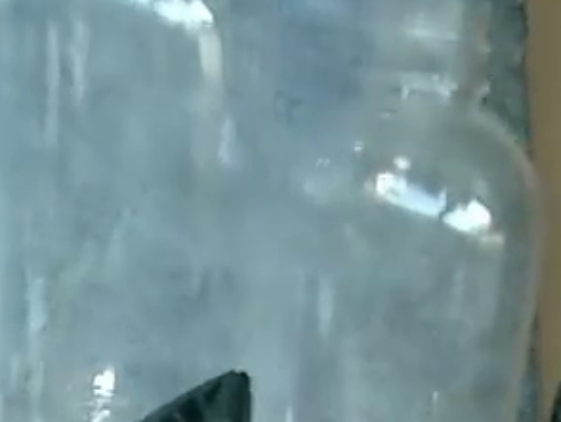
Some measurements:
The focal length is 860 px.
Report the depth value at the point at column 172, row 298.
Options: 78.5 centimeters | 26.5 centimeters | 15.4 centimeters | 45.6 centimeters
15.4 centimeters
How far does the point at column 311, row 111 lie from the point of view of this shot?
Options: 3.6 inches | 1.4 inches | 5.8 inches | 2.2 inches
5.8 inches
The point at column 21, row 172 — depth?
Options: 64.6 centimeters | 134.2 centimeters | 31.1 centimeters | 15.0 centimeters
15.0 centimeters
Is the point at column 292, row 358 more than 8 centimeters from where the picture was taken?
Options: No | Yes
Yes
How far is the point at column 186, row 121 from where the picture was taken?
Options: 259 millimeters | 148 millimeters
148 millimeters
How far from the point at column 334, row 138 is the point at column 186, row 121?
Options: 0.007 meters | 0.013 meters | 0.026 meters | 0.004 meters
0.026 meters
